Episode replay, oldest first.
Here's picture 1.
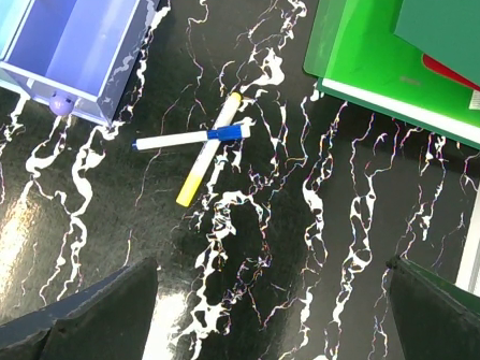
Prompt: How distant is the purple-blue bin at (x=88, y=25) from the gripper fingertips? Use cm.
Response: 36.7 centimetres

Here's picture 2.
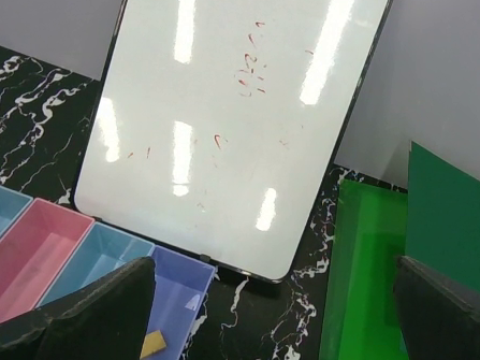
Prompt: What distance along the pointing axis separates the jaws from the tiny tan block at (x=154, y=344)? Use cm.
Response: 10.8 centimetres

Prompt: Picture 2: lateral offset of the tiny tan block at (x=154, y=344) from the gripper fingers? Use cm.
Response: left: 13.2 centimetres

